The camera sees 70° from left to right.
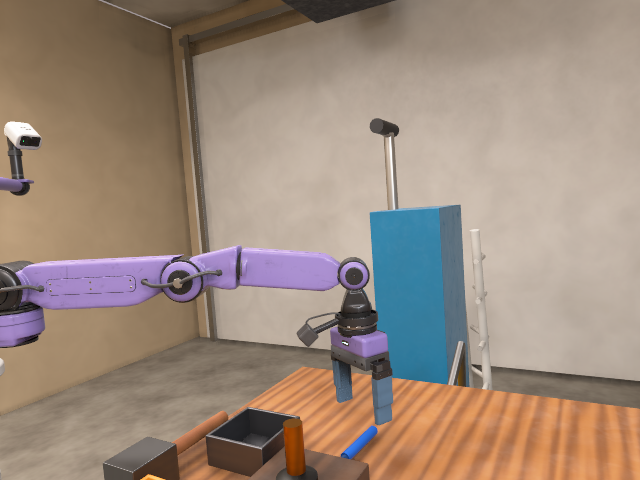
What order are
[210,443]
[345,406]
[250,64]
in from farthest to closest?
[250,64]
[345,406]
[210,443]

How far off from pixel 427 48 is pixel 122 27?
2575mm

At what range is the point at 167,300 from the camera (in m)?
4.234

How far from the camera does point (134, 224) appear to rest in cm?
393.7

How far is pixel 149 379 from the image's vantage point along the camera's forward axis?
345.7cm

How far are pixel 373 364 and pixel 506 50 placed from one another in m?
2.874

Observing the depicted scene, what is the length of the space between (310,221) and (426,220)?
2202 millimetres

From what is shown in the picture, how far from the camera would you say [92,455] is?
2392mm

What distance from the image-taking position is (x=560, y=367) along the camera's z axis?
2968 millimetres

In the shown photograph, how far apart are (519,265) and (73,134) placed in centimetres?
337.4

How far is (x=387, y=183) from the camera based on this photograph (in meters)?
1.830

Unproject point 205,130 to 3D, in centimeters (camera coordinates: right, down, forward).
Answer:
(-105.2, -100.6, 419.3)

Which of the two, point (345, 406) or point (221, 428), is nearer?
point (221, 428)

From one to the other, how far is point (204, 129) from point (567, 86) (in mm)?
2936

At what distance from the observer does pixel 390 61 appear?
330.3cm

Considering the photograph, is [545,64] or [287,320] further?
[287,320]

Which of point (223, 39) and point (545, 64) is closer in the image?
point (545, 64)

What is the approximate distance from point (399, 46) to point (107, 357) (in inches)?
129.35

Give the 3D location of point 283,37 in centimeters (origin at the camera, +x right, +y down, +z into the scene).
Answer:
(-29.6, -164.4, 370.5)

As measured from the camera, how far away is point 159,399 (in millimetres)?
3064

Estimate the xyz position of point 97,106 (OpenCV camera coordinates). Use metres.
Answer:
(-1.783, -1.070, 3.658)

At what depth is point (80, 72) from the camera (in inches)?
139.27

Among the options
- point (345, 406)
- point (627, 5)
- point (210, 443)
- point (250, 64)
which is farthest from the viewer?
point (250, 64)
